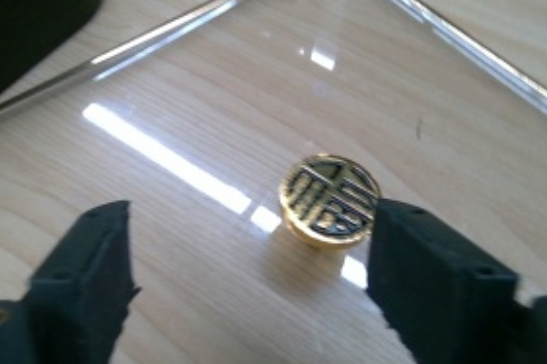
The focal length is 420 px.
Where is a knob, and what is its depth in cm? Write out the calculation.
Location: (328, 199)
Edges: (315, 244), (340, 155)
Span in pixels = sqrt((340 - 315)^2 + (244 - 155)^2) = 92 px
Actual span ≈ 3.2 cm
Depth = focal length * actual span / span in pixels = 420 * 3.2 / 92 = 14.6 cm
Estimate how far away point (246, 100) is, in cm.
19.3
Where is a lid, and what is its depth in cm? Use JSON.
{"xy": [191, 82], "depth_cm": 19.8}
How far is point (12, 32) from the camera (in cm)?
18.4
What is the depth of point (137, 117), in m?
0.189
